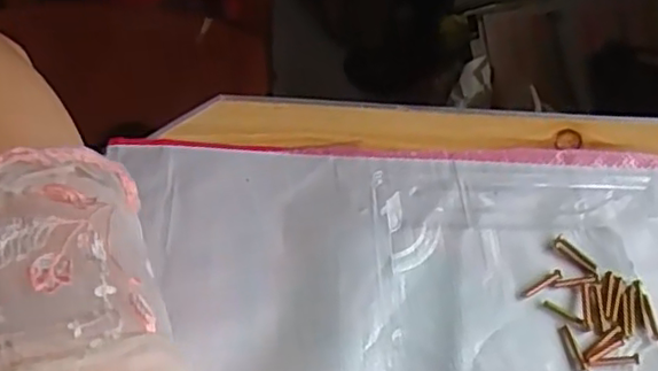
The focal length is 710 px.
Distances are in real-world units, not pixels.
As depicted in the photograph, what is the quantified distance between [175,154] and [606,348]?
26.2cm

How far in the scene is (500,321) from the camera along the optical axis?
15.02 inches

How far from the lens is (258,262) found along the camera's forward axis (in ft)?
1.275

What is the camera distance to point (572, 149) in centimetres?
45.1

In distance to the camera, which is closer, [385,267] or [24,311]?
[24,311]

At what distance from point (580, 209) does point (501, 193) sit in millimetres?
47

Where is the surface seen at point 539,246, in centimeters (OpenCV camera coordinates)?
(12.1, 3.4, 41.1)

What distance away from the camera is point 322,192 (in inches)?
16.53

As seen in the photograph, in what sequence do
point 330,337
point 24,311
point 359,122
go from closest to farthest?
point 24,311, point 330,337, point 359,122

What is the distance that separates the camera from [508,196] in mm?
424

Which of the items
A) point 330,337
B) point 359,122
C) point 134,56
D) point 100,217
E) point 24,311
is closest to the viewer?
point 24,311

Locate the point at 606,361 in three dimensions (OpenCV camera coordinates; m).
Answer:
(0.142, 0.089, 0.371)

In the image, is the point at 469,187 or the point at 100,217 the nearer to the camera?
the point at 100,217

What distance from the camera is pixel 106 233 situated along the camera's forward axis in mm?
258

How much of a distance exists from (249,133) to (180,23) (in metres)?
0.555

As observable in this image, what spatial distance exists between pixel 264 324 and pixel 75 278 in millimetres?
149

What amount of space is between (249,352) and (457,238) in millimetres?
133

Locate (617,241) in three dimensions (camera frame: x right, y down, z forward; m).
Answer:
(0.167, 0.032, 0.416)

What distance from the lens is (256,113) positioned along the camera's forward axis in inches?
17.74

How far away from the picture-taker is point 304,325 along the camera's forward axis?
0.371m

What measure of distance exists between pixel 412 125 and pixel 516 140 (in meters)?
0.067

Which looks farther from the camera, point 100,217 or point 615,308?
point 615,308

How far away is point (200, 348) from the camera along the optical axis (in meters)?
0.364
